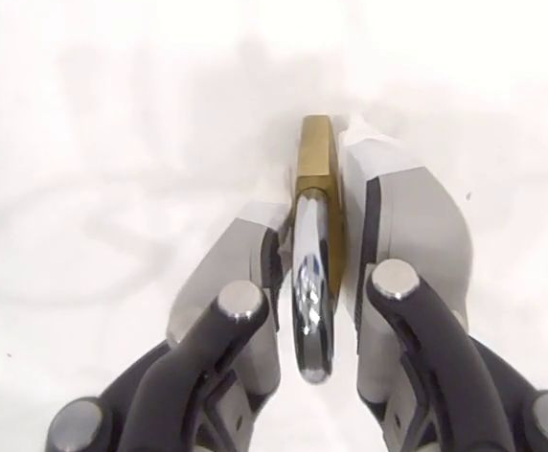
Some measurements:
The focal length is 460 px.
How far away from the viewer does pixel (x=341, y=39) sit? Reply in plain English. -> Maybe 0.113 m.
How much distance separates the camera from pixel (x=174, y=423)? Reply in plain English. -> It's 0.072 m away.
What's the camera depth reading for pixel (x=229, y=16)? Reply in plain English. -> It's roughly 0.113 m from the lens.
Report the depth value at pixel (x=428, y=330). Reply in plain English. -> Estimated at 0.079 m.
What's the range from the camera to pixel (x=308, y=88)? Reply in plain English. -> It's roughly 0.122 m from the lens.
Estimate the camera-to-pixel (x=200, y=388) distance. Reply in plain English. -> 0.079 m.
